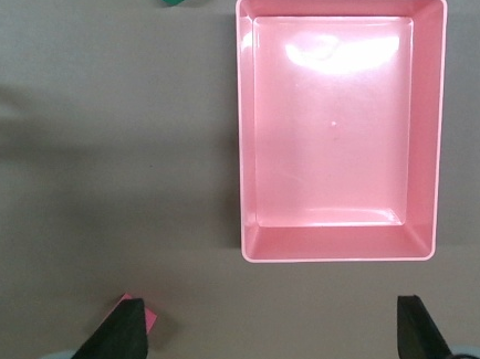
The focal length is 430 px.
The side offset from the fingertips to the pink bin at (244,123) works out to 5 centimeters left.
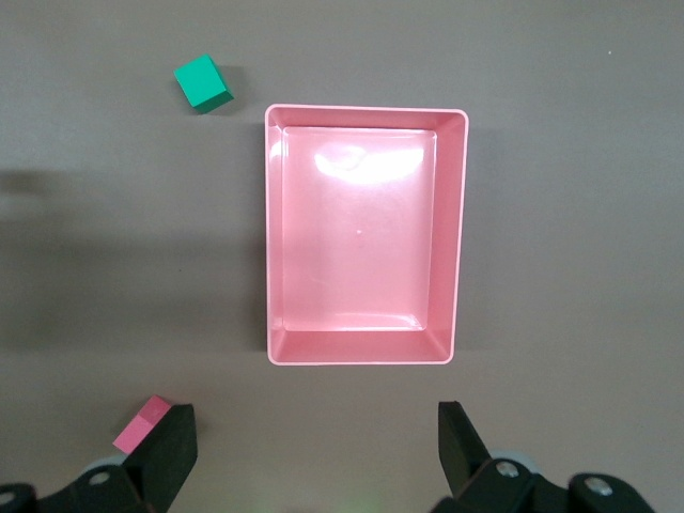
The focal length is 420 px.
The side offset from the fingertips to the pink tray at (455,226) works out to 16 centimeters right.
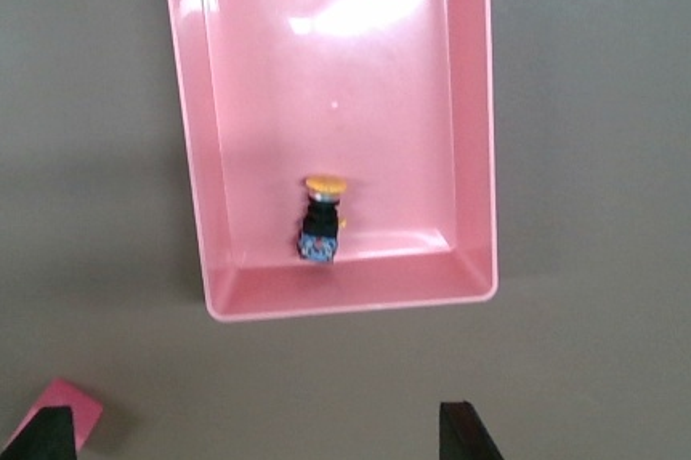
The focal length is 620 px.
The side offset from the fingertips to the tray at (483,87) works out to 16 centimeters right.
